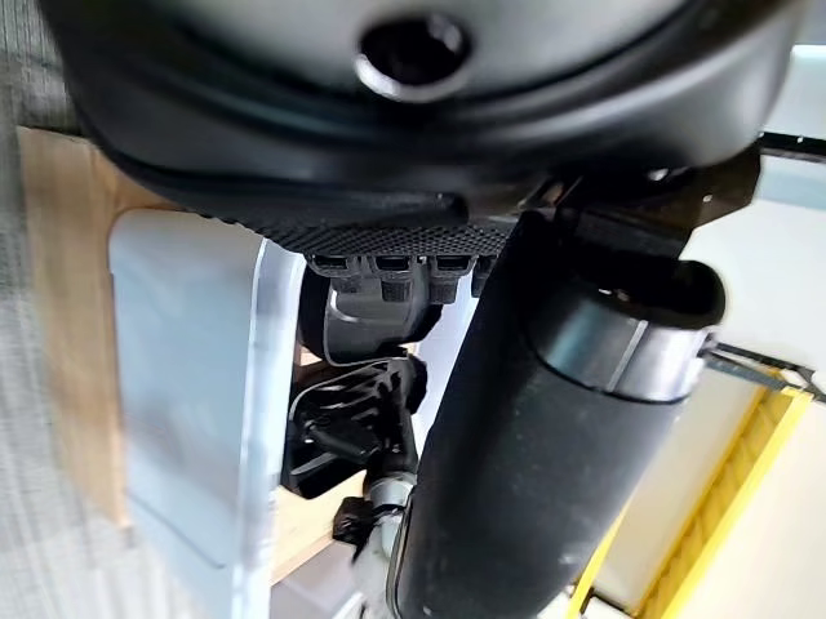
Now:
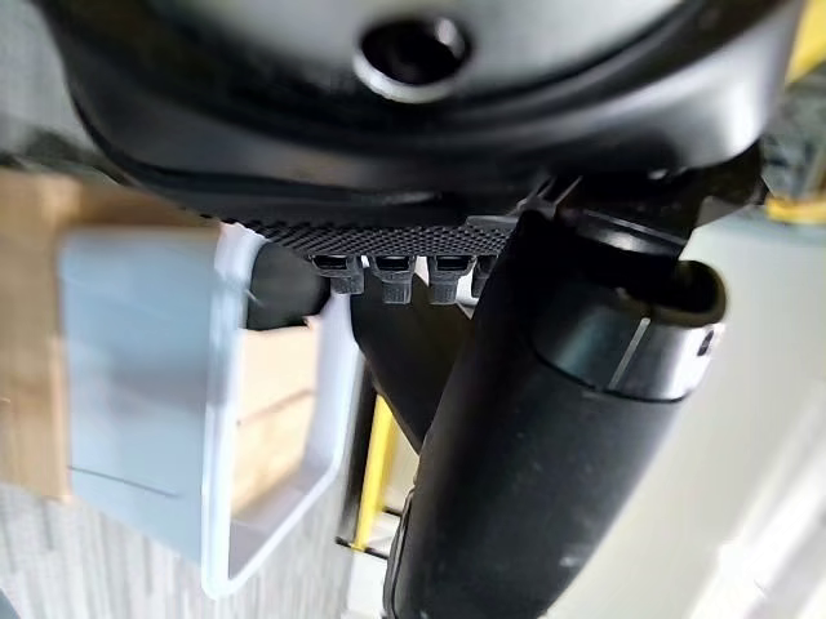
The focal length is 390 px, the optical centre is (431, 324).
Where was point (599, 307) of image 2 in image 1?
on the gripper
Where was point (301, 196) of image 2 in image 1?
on the gripper
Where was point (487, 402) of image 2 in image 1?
on the gripper
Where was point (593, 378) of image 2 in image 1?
on the gripper
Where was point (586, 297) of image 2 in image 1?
on the gripper
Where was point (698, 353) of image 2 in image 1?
on the gripper
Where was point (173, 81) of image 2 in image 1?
on the gripper
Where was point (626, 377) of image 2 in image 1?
on the gripper
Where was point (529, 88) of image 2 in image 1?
on the gripper
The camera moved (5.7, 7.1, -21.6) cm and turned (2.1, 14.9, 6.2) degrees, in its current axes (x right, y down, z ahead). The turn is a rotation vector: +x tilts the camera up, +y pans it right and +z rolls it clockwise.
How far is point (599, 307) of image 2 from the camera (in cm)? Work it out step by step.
In image 1: it moves with the camera, so can't triangulate
Depth by eye: about 6.4 cm
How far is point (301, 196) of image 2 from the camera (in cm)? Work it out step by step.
In image 1: it moves with the camera, so can't triangulate
Depth by eye: about 6.4 cm
